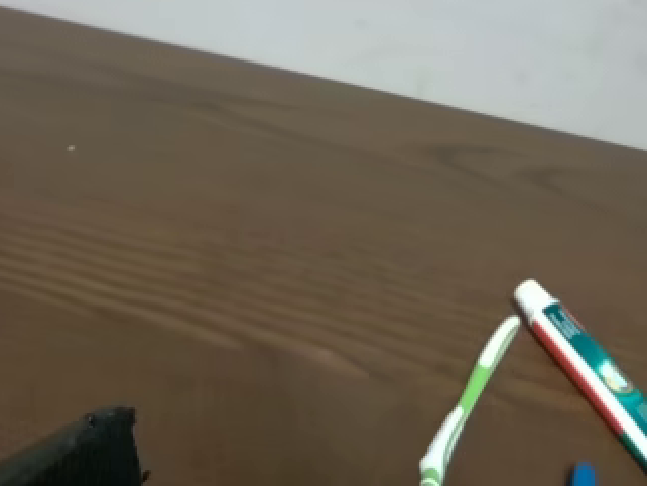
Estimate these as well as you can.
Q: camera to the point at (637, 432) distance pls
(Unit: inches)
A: roughly 11.4 in
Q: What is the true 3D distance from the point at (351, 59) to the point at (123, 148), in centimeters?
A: roughly 23.2 cm
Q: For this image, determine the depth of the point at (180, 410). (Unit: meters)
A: roughly 0.304 m
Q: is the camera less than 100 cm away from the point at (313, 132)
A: yes
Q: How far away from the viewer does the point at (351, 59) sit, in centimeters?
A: roughly 60.9 cm
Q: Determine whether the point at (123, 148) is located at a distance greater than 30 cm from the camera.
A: yes
